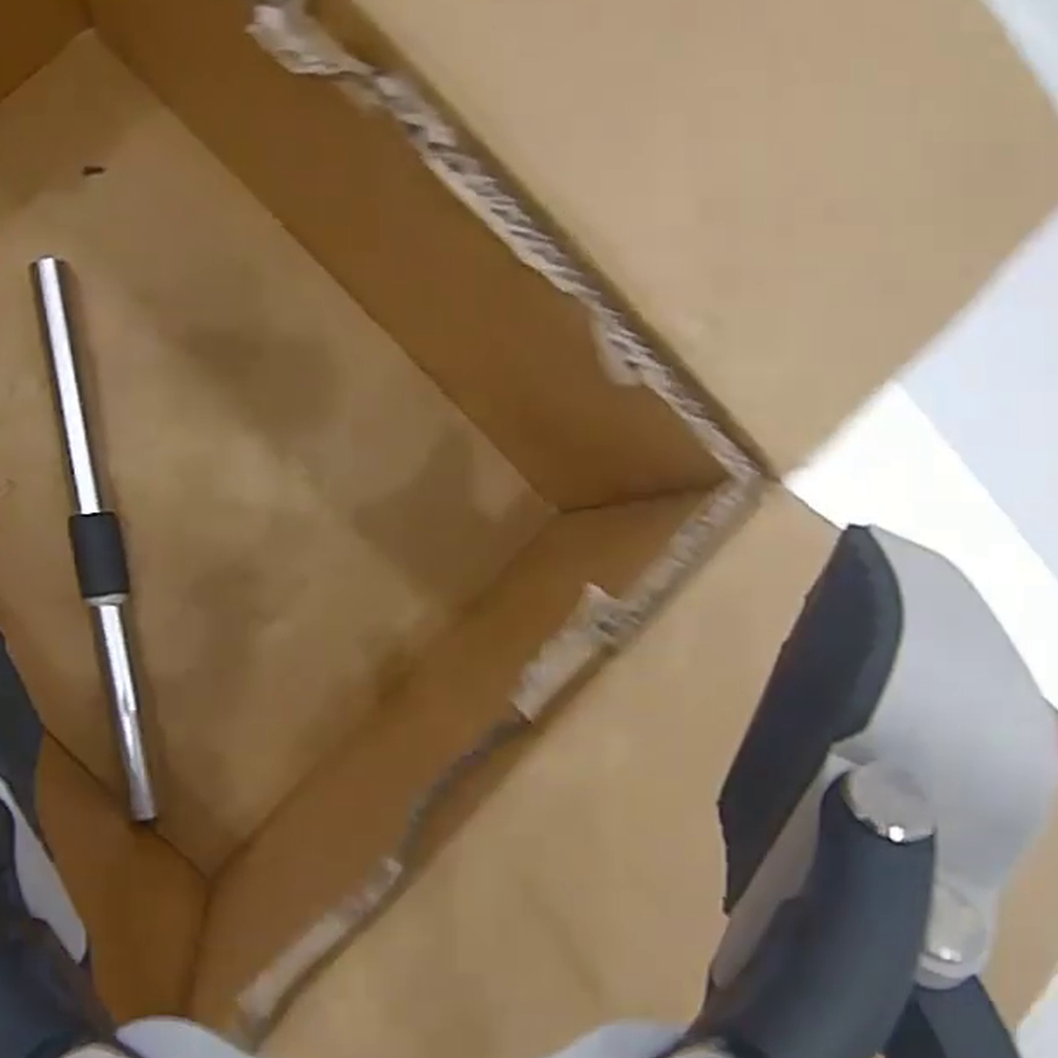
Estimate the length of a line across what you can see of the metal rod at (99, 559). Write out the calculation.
Physical span ≈ 22.3 cm
Opposite edges: (53, 259), (140, 822)
Span in the image = √((140 - 53)² + (822 - 259)²) = 570 px
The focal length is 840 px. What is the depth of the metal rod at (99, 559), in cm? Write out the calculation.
Depth = focal length · physical span / span in the image = 840 · 22.3 / 570 = 32.9 cm
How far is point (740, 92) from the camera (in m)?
0.211
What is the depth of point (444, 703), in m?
0.285
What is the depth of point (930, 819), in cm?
7.2
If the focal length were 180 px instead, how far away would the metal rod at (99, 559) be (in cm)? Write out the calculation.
Depth = focal length · physical span / span in the image = 180 · 22.3 / 570 = 7.0 cm
